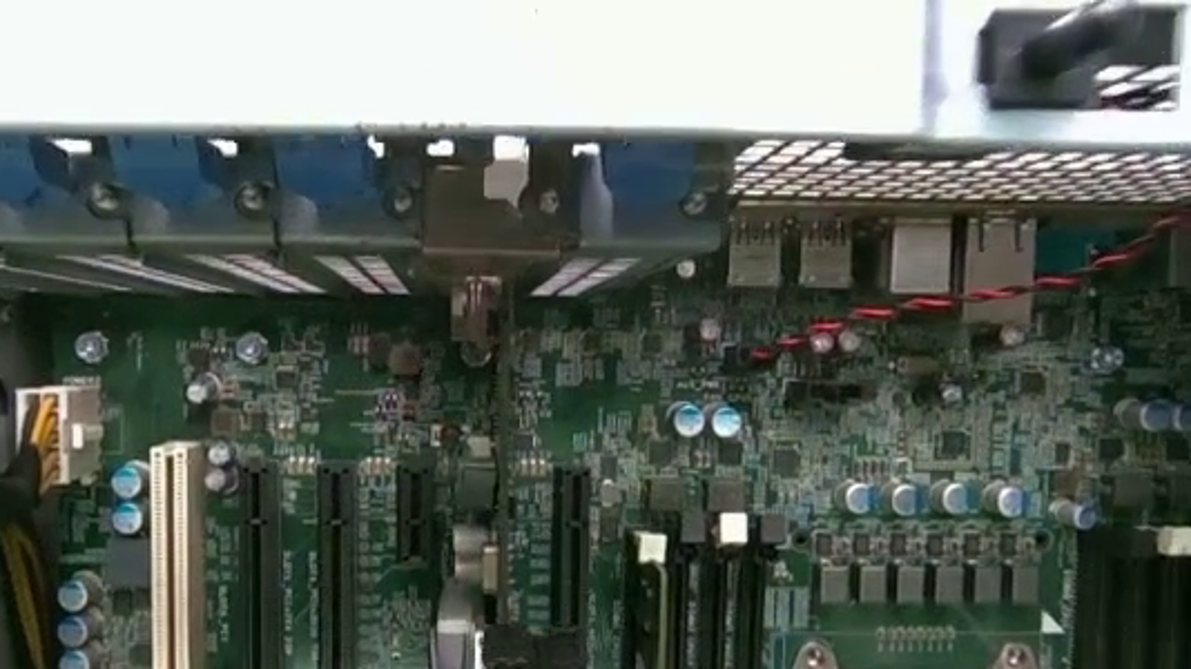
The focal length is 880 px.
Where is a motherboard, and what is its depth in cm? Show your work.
Position in the image: (804, 520)
Edges: (61, 525), (1080, 545)
Apparent size = √((1080 - 61)² + (545 - 525)²) = 1019 px
True size ≈ 27.5 cm
Depth = focal length × true size / apparent size = 880 × 27.5 / 1019 = 23.7 cm
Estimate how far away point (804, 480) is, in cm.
23.4
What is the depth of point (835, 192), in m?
0.189
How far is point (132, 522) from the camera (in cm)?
22.4
